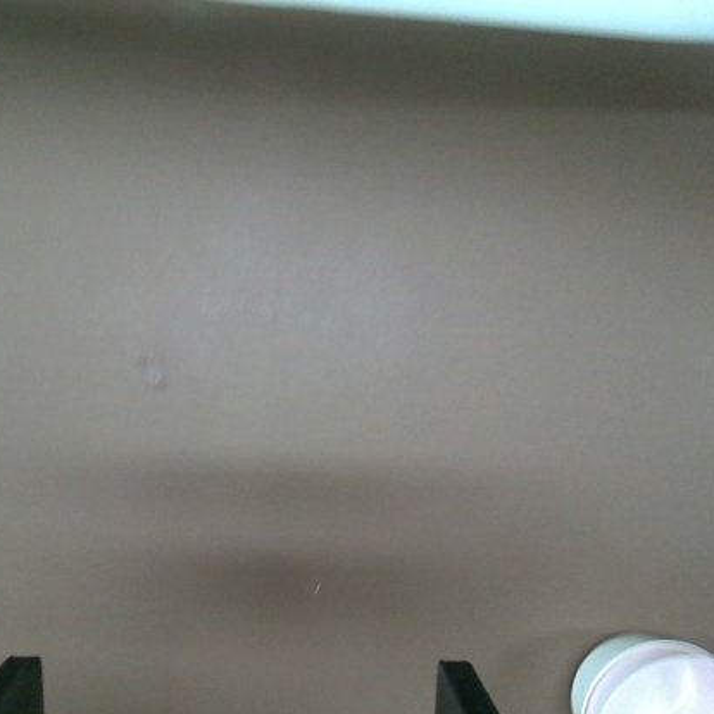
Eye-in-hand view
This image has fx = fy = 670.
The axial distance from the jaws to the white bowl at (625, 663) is 13 inches.
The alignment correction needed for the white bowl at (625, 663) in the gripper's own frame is 10 inches to the right and 6 inches down.
